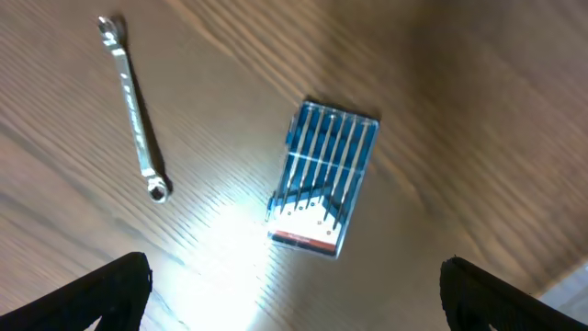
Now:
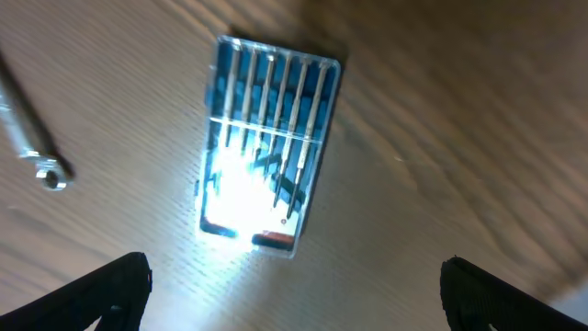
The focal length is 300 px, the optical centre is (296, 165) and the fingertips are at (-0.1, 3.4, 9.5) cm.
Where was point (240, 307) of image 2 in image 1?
[284, 308]
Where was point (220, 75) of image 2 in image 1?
[298, 125]
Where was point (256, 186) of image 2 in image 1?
[313, 203]
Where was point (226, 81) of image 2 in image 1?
[301, 129]
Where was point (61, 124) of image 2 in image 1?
[171, 152]
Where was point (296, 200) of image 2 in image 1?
[341, 215]
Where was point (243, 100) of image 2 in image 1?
[311, 142]
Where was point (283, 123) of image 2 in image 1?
[336, 159]
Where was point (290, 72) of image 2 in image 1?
[345, 126]
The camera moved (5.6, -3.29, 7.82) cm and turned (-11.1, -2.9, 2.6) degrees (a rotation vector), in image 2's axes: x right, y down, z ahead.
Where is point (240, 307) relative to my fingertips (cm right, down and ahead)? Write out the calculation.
In image 1: (284, 308)
Lens distortion: small
Corrected for the turn = (284, 308) rotated by (11.1, 2.9, -2.6) degrees = (304, 242)
Disparity in y = 242 - 307 = -65 px
Pixels from centre = 242 - 165 = 77 px
Depth = (focal length × move down - pixels from centre × move ahead) / disparity = (300 × (-3.29) - 77 × 7.82) / (-65) = (-987 - 602.14) / (-65) = -1589.14 / (-65) = 24.4 cm
Right of the camera = (x - centre x) × depth / focal length = (240 - 296) × 24.4 / 300 = -4.6 cm
Down from the camera = (y - centre y) × depth / focal length = (307 - 165) × 24.4 / 300 = 11.5 cm
Offset = (right, down, depth) - fingertips = (-4.6, 11.5, 24.4) - (-0.1, 3.4, 9.5) = (-4.5, 8.1, 14.9) cm
Would the fingertips close on that exact spot? no
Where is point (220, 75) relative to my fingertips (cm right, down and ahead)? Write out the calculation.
In image 1: (298, 125)
Lens distortion: small
Corrected for the turn = (298, 125) rotated by (11.1, 2.9, -2.6) degrees = (310, 63)
Disparity in x = 310 - 220 = 90 px
Pixels from centre = 310 - 296 = 14 px
Depth = (focal length × move right - pixels from centre × move ahead) / disparity = (300 × 5.6 - 14 × 7.82) / 90 = (1680 - 109.48) / 90 = 1570.52 / 90 = 17.5 cm
Right of the camera = (x - centre x) × depth / focal length = (220 - 296) × 17.5 / 300 = -4.4 cm
Down from the camera = (y - centre y) × depth / focal length = (75 - 165) × 17.5 / 300 = -5.2 cm
Offset = (right, down, depth) - fingertips = (-4.4, -5.2, 17.5) - (-0.1, 3.4, 9.5) = (-4.3, -8.6, 8.0) cm
Would the fingertips close on that exact spot? no
